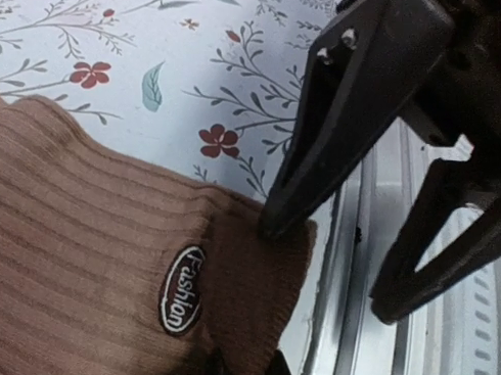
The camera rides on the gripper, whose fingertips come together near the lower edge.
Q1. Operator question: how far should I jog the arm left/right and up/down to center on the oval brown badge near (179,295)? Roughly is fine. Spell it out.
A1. left by two centimetres, then up by two centimetres

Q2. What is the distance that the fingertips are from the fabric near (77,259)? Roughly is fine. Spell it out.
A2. six centimetres

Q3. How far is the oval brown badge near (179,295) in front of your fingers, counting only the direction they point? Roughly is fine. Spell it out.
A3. one centimetre

